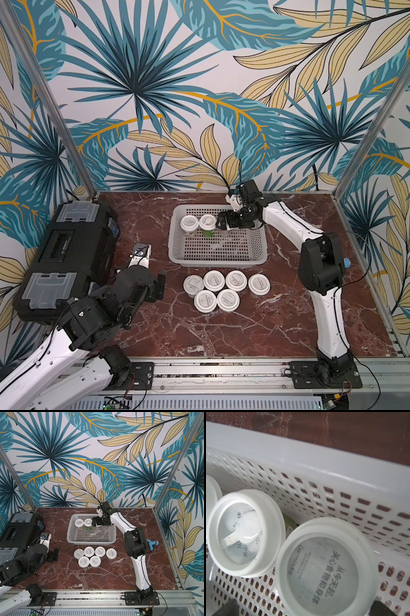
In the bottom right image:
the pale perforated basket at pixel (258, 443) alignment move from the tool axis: 0.028 m to the left; 0.093 m up
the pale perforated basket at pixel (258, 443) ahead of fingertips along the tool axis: 0.034 m
